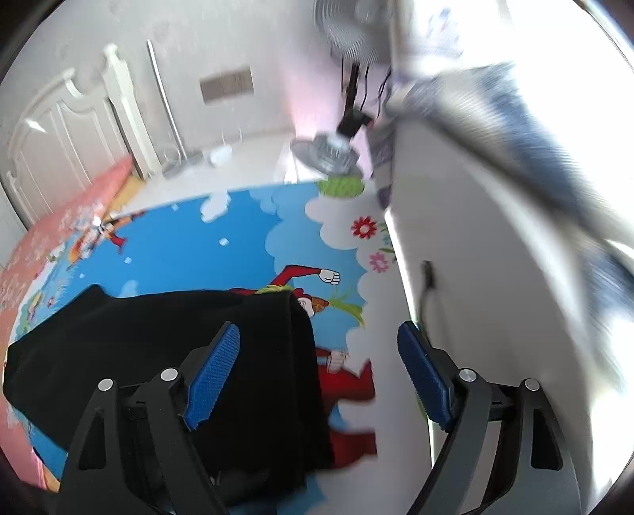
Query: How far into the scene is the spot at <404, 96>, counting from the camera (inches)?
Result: approx. 5.7 inches
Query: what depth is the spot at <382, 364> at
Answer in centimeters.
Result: approx. 21.1 centimeters
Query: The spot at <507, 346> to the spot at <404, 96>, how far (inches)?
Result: approx. 7.0 inches
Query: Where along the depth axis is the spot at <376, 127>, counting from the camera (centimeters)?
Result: approx. 25.6 centimeters
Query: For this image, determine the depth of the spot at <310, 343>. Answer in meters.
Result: approx. 0.219 meters
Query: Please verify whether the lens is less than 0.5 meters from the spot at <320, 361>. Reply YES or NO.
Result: YES
